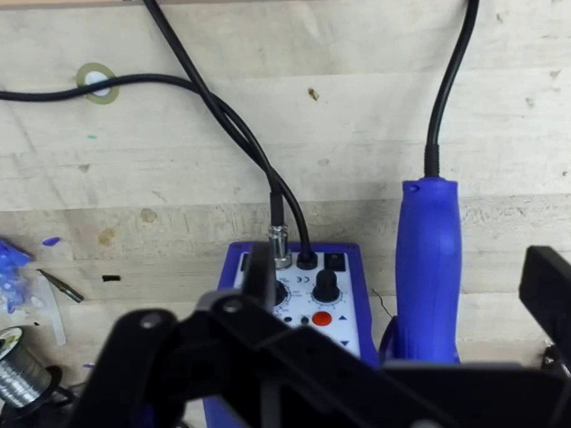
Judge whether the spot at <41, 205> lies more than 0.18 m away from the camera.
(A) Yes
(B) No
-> A
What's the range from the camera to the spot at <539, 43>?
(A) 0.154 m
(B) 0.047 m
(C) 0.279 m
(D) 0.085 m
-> C
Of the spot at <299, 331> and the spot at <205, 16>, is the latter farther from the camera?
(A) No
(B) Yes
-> B
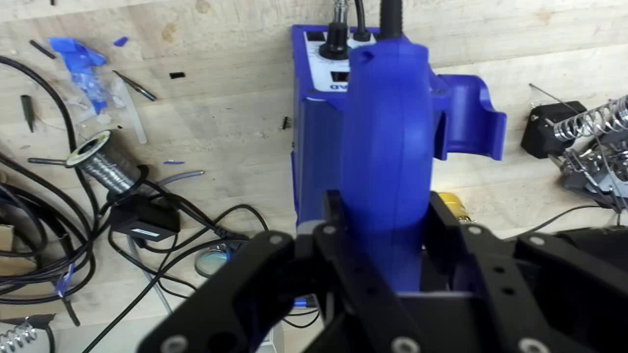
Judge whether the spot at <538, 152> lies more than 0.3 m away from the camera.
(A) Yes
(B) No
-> A
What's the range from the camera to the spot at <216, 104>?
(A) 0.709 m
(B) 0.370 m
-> B
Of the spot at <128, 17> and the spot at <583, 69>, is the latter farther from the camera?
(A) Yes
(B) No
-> A
